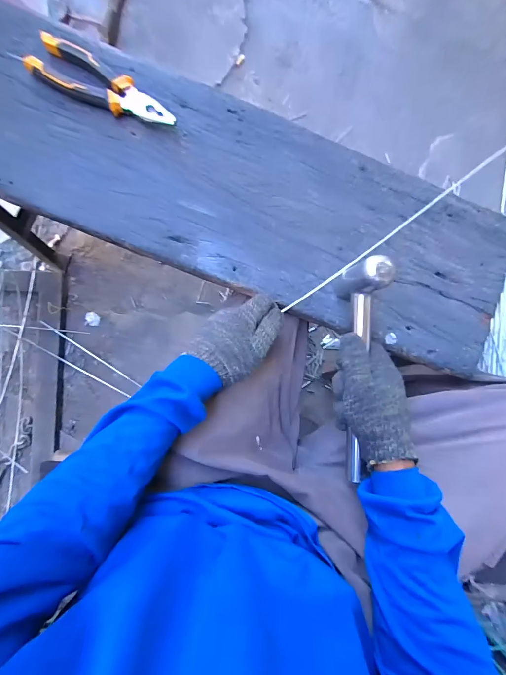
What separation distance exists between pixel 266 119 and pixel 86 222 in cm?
28.1

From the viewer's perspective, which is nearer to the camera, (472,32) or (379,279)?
(379,279)

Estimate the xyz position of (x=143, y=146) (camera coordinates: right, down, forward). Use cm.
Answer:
(-14.8, -25.7, 43.0)

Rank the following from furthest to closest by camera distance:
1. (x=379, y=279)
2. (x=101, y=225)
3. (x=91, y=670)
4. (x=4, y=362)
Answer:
(x=4, y=362) → (x=101, y=225) → (x=379, y=279) → (x=91, y=670)

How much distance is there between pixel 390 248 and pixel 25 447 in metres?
0.89

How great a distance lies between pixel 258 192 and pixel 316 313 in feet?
0.60

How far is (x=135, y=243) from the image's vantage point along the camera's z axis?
42.1 centimetres

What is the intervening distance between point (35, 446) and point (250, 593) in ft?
2.41

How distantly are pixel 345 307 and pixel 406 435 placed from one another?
18.1 centimetres

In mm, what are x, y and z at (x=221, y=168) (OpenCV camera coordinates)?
(-43, -230, 436)

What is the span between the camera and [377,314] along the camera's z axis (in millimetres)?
441

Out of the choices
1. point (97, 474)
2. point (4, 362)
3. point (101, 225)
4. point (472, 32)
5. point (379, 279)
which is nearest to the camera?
point (97, 474)

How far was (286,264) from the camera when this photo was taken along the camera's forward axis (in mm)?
435

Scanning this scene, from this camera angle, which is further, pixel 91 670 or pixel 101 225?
pixel 101 225

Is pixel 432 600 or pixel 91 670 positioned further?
pixel 432 600

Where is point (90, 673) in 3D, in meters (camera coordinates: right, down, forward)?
(-0.088, 0.183, 0.174)

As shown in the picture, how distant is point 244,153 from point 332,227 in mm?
158

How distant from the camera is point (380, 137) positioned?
89.0 centimetres

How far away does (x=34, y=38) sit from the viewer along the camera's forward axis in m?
0.42

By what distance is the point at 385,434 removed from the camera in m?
0.33

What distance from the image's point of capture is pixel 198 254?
425 mm

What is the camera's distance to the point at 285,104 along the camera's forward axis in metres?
0.87

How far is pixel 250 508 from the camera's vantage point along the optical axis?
359 millimetres
